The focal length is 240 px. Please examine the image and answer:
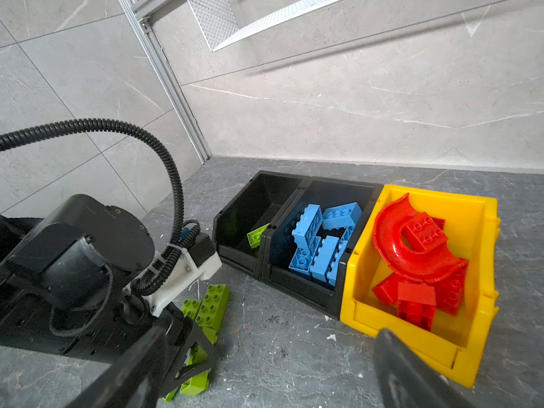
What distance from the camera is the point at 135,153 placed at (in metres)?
0.722

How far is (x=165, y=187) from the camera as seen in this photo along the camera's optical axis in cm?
81.2

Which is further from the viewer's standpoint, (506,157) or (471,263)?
(506,157)

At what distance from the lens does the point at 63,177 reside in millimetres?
598

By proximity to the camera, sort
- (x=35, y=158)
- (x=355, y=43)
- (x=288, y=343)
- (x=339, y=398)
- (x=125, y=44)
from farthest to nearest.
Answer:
1. (x=125, y=44)
2. (x=35, y=158)
3. (x=355, y=43)
4. (x=288, y=343)
5. (x=339, y=398)

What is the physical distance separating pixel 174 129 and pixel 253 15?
45.1 cm

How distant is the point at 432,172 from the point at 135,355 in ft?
1.685

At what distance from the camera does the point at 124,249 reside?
0.180m

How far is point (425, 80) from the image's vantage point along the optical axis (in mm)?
407

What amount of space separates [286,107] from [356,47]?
0.204 metres

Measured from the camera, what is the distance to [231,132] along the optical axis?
0.765 m

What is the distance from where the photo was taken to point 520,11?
31.0 cm

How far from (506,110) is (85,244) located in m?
0.563

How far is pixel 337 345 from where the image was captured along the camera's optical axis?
0.282m

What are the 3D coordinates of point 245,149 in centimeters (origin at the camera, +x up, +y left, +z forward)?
(16.6, 8.7, 77.4)

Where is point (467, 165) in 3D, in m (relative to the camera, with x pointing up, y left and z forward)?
(0.069, -0.370, 0.448)

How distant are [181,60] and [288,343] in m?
0.741

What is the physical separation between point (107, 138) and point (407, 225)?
75.5cm

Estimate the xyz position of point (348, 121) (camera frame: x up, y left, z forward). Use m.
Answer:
(0.172, -0.170, 0.527)

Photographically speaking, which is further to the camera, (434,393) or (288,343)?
(288,343)

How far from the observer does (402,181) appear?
1.473 ft

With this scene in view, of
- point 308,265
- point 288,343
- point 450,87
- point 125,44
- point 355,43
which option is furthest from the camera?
point 125,44

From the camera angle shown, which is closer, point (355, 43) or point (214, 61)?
point (355, 43)
